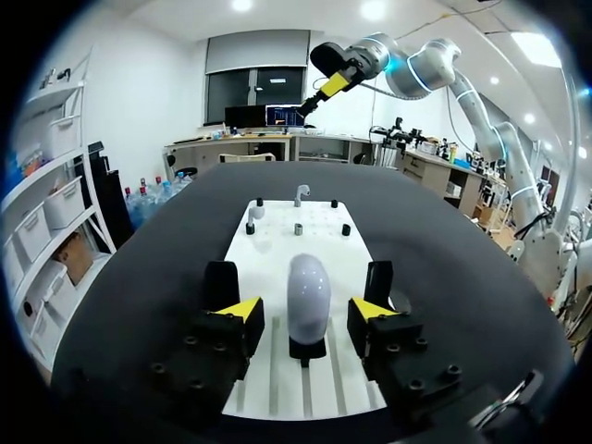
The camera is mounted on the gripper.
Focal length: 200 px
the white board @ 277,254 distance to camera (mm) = 206
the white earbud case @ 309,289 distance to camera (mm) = 95
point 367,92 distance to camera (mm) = 2248
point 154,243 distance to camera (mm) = 214
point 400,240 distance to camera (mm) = 253
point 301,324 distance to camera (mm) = 94
